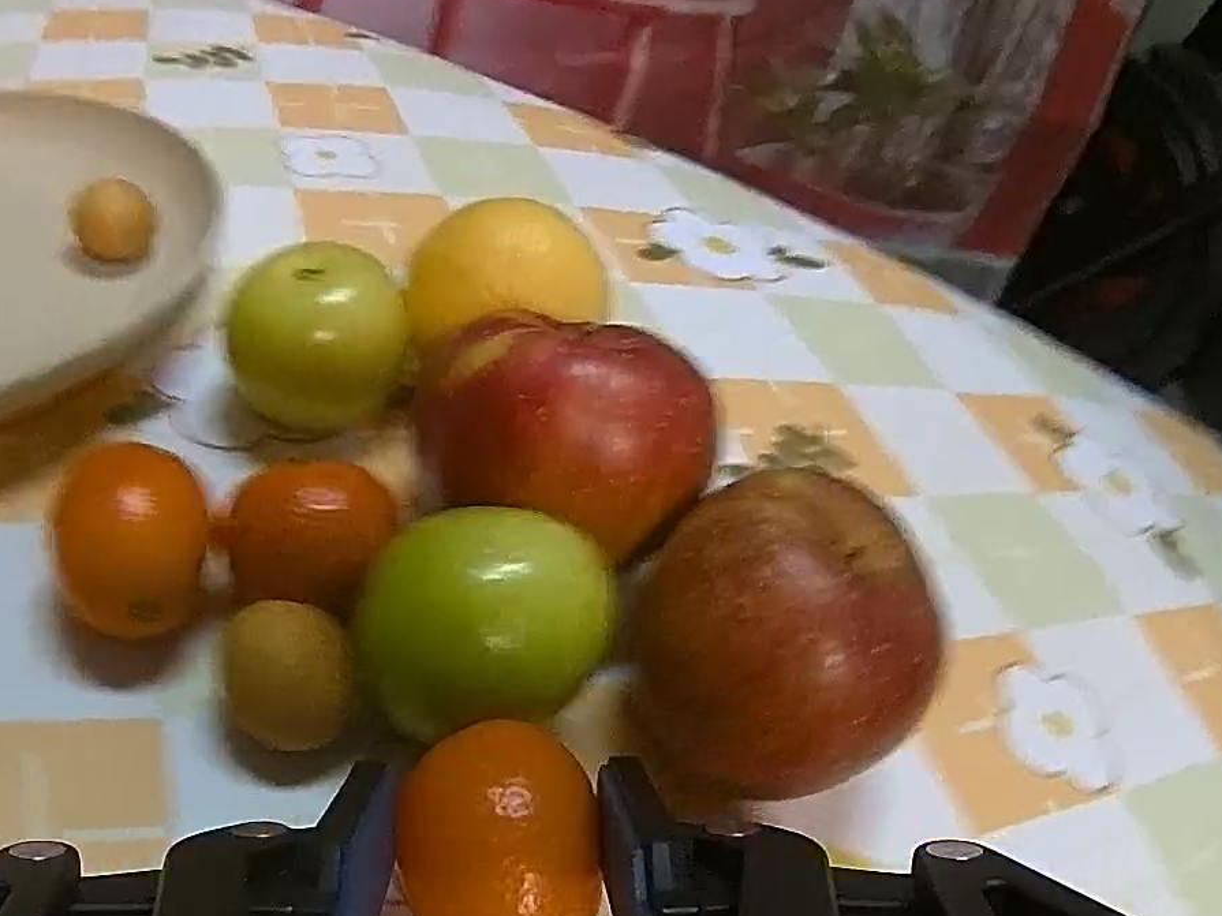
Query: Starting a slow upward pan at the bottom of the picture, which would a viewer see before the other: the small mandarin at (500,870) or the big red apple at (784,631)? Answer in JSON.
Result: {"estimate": "the small mandarin"}
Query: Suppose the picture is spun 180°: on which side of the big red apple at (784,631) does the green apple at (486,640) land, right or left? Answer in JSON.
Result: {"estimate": "right"}
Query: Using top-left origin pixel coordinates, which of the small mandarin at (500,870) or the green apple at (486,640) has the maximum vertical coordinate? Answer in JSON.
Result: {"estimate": "the small mandarin"}
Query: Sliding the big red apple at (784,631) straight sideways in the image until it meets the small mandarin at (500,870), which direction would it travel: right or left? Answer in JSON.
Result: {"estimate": "left"}
